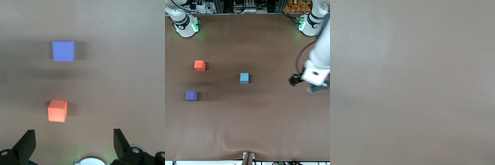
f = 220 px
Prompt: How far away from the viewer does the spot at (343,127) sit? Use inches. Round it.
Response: It's about 21 in away.

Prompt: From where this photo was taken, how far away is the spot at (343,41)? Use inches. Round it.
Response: Around 21 in.

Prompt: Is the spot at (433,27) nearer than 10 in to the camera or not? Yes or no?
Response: No.

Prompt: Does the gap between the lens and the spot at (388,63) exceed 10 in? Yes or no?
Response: Yes.

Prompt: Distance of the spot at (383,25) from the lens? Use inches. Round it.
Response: Maybe 20 in.

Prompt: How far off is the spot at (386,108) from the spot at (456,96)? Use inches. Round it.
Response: Best guess: 7 in.

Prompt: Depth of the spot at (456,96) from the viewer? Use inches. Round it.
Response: The camera is 20 in from the spot at (456,96).

